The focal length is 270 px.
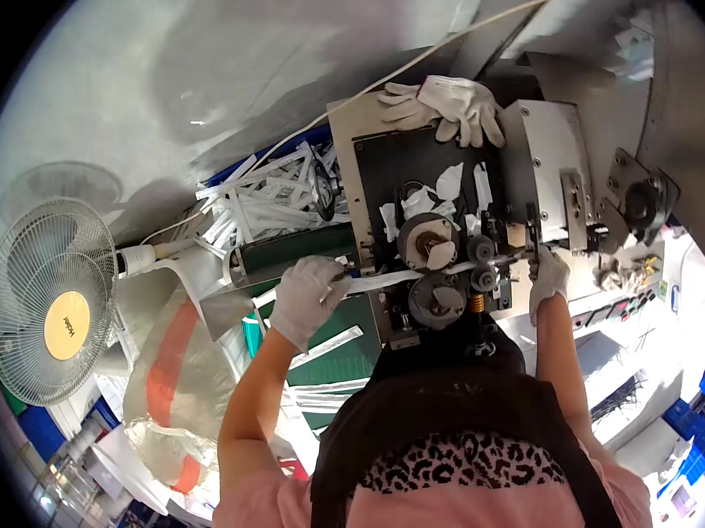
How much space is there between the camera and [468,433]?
6.46 inches

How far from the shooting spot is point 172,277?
0.951 metres

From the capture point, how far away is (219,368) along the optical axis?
0.678 metres

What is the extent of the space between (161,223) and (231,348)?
0.929 m

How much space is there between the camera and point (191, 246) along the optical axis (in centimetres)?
85.8

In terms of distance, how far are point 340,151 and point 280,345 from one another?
347 millimetres

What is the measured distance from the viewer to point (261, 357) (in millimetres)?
329

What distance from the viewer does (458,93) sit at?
1.246ft

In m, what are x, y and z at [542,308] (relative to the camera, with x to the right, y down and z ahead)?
(0.275, 0.062, 0.320)

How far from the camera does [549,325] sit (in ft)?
0.988

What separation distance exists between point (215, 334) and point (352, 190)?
420 millimetres

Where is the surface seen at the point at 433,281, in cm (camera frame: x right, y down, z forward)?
(12.1, 2.6, 39.5)

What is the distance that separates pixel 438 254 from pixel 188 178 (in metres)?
0.887

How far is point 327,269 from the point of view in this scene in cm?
38.9

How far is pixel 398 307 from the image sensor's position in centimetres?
46.8

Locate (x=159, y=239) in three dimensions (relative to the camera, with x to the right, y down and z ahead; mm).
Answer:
(-1045, -146, 1185)

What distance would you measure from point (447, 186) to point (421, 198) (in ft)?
0.169

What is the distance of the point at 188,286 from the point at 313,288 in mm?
580
